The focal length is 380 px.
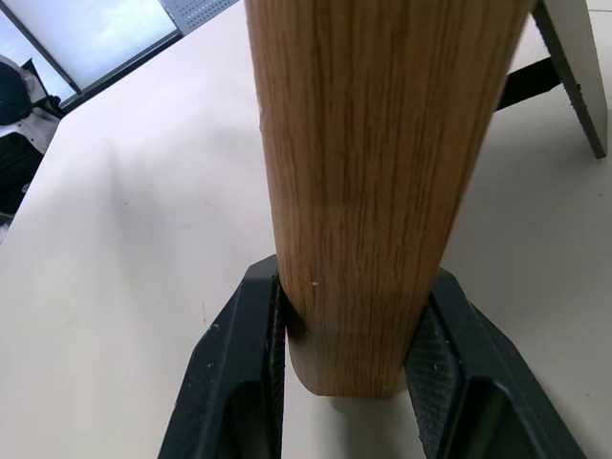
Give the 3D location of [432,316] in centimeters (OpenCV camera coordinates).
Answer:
(2.3, 1.5, 6.5)

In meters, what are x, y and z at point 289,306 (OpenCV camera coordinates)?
(-0.002, 0.015, 0.074)

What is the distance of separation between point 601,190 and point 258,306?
10.9cm

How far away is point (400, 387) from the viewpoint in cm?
9.2

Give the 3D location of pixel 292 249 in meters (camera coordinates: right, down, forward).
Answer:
(-0.001, 0.003, 0.063)

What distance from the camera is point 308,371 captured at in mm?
90

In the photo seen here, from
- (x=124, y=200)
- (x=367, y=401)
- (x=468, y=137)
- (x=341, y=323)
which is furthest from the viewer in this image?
(x=124, y=200)

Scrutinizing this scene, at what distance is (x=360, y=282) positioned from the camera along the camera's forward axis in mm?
65

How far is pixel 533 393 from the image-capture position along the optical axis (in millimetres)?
58

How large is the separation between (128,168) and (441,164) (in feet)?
0.944

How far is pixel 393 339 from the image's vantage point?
0.244 feet

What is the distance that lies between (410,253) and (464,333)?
0.052 ft

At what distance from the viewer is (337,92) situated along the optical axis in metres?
0.049

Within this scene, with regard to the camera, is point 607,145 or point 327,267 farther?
point 607,145

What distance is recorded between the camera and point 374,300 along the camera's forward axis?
6.7 centimetres

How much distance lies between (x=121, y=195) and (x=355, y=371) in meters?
0.230

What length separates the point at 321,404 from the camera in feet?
0.344

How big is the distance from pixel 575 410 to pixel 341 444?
55 millimetres

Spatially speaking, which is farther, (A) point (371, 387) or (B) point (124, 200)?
(B) point (124, 200)

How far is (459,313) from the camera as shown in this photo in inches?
2.54

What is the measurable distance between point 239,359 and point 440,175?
0.137 ft

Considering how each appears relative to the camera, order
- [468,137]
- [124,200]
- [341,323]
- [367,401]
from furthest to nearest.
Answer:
[124,200] → [367,401] → [341,323] → [468,137]

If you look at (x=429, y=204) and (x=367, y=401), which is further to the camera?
(x=367, y=401)
